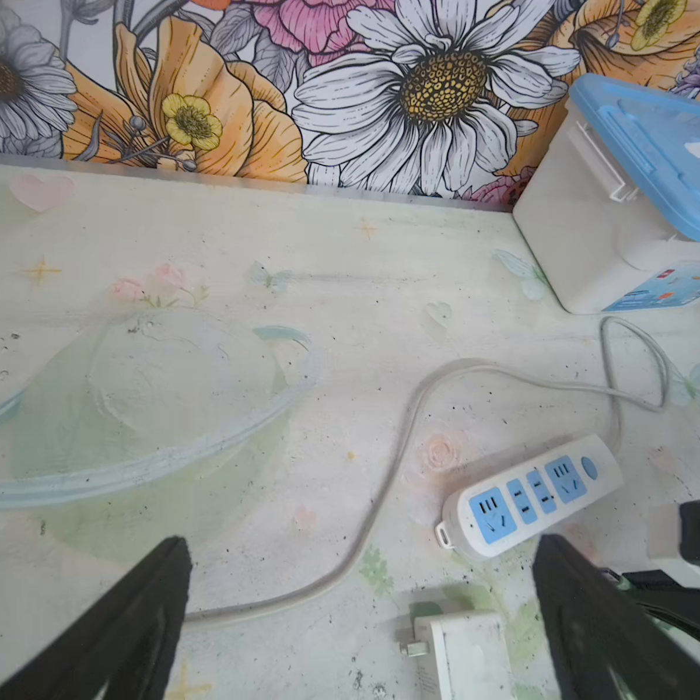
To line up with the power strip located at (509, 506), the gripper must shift right.
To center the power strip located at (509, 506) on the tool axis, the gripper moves 12.2 cm to the right and 18.5 cm down.
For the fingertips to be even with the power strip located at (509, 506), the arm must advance 17.8 cm.
